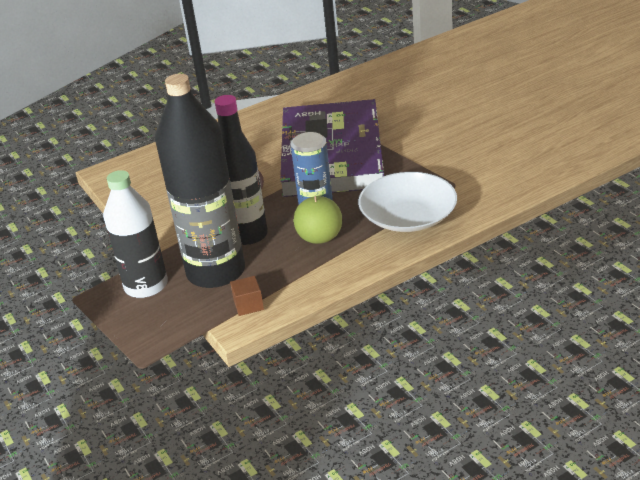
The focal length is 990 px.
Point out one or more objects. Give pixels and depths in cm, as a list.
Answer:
- bottle [133, 238]: 135.0 cm
- can [311, 166]: 145.2 cm

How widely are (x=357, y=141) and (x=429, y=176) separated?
0.164 m

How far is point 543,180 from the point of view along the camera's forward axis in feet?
5.095

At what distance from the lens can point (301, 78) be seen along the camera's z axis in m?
3.943

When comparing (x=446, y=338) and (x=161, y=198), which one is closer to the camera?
(x=161, y=198)

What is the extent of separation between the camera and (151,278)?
4.585ft

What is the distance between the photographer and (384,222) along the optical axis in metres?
1.491

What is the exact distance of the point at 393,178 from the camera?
154.6 centimetres

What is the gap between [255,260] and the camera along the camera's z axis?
4.774ft

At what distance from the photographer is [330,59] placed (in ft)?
9.202

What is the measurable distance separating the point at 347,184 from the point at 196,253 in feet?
1.011

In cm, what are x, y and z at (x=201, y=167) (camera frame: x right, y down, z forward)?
(-15.6, -9.5, 129.5)

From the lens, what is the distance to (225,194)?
134.4 centimetres

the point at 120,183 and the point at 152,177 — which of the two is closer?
the point at 120,183

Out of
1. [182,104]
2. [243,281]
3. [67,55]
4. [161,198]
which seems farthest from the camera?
[67,55]

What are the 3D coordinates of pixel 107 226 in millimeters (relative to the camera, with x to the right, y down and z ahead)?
(-291, -18, 1352)

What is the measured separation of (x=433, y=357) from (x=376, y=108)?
1006 mm

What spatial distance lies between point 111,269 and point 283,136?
59.77 inches
